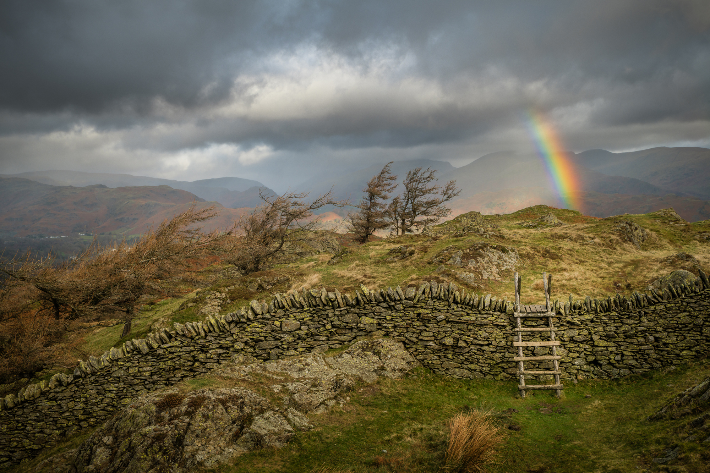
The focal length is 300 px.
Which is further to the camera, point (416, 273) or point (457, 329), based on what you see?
point (416, 273)

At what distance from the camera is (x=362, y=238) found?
144 feet

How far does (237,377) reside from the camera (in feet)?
25.4

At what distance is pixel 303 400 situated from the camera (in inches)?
287

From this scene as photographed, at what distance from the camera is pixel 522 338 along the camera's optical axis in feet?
31.8

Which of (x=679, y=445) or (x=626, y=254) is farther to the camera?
(x=626, y=254)

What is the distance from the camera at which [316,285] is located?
17438mm

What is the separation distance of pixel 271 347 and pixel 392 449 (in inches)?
206

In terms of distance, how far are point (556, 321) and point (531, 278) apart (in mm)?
9556

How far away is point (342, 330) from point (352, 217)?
3361 cm

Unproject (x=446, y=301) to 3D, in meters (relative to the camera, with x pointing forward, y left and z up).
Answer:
(10.55, -3.21, -2.30)

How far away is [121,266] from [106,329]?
435 inches

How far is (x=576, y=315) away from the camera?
9867mm

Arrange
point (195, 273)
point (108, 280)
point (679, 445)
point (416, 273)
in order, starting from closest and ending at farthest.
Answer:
point (679, 445) < point (108, 280) < point (416, 273) < point (195, 273)

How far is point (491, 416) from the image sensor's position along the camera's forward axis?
23.7ft

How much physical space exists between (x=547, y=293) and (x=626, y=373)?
3063 mm

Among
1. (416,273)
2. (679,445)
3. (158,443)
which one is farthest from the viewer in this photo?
(416,273)

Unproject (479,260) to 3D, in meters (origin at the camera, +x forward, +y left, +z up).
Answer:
(18.84, -7.82, -1.54)

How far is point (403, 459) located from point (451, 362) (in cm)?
465

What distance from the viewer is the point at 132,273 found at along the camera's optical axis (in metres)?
13.2

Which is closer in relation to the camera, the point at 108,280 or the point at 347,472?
the point at 347,472

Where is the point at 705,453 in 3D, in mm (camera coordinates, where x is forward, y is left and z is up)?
(3676, -4300, -2658)

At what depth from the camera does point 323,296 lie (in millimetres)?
10641
